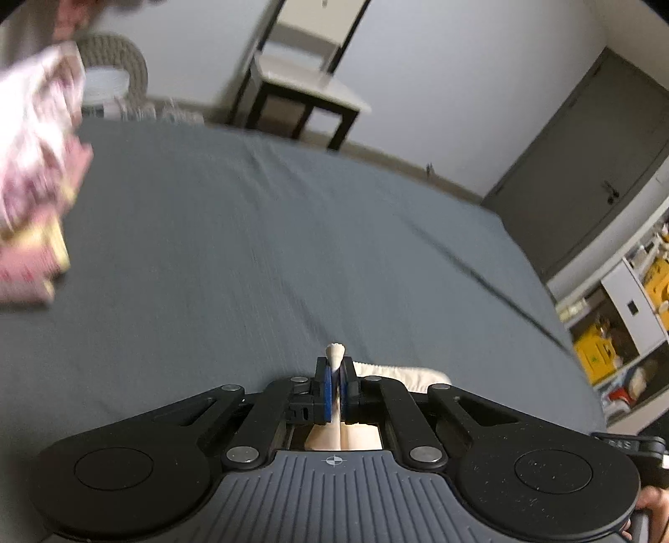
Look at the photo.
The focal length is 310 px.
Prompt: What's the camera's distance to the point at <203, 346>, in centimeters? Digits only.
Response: 17

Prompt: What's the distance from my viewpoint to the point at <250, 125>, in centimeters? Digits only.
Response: 94

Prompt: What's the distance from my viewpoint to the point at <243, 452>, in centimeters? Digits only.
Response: 6

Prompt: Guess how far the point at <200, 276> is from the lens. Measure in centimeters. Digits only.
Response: 20

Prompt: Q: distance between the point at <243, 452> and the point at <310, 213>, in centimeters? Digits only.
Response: 26

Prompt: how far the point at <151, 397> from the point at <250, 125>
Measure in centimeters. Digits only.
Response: 102

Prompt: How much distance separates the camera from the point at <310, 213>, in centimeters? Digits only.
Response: 30

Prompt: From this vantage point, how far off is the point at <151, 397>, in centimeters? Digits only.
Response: 14

